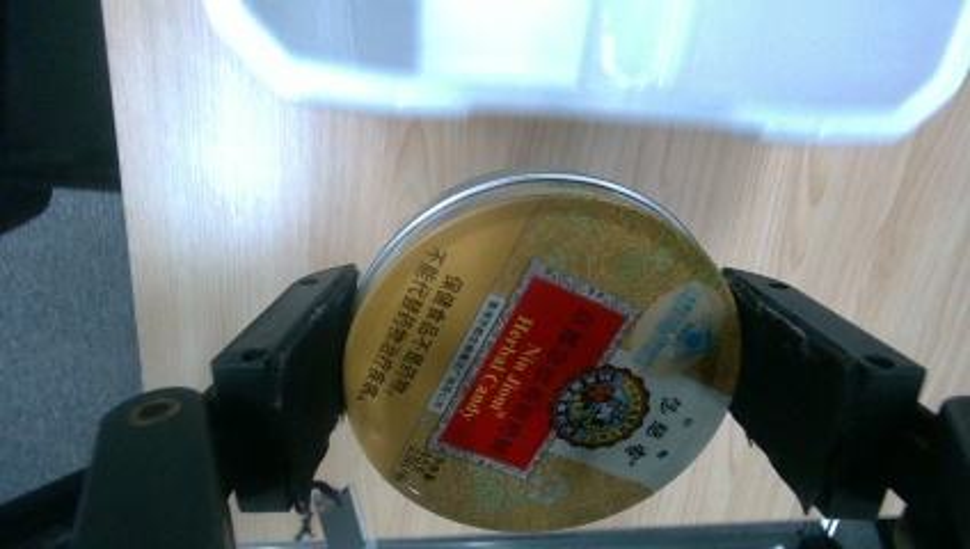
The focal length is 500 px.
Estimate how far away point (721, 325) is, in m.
0.083
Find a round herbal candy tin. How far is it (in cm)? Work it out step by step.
Pixel: (543, 360)
Edges: (346, 352), (737, 352)
Apparent size = 737 - 346 = 391 px
Real size ≈ 6.6 cm
Distance from the camera = focal length * real size / apparent size = 500 * 6.6 / 391 = 8.4 cm
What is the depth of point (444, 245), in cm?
7.6
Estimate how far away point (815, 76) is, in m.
0.251
